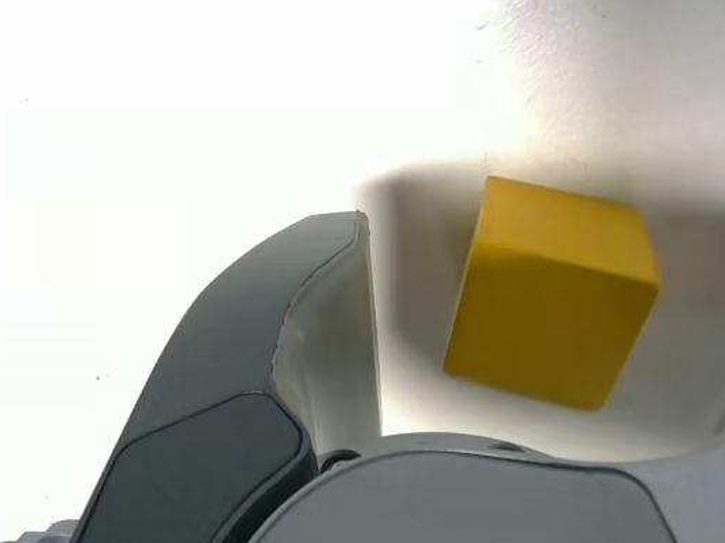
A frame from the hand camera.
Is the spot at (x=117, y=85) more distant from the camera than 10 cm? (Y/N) Y
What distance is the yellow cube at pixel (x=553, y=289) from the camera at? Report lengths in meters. 0.114 m
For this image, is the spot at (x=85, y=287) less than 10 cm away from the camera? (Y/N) N
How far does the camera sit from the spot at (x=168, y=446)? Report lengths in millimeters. 69 mm
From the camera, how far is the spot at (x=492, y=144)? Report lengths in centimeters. 14.8 cm
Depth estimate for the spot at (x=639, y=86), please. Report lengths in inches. 5.2 in
